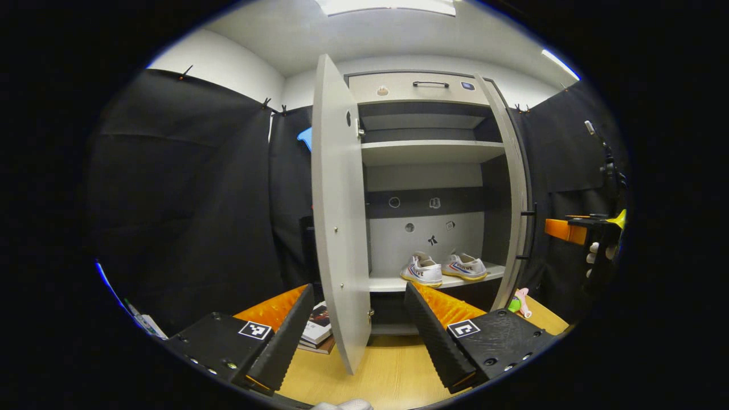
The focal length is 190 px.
depth reading for point (412, 336): 50.2 cm.
measured depth of point (389, 273): 62.7 cm.
point (463, 191) depth: 66.9 cm.
sensor-to-point (402, 209) distance: 70.3 cm.
point (483, 152)–point (402, 209) distance: 38.9 cm.
point (483, 152) depth value: 46.8 cm.
distance camera to point (418, 187): 69.2 cm.
